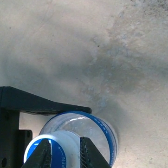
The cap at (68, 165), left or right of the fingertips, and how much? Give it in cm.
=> 0.1 cm to the right
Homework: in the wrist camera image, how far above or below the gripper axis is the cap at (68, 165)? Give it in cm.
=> 0.8 cm down
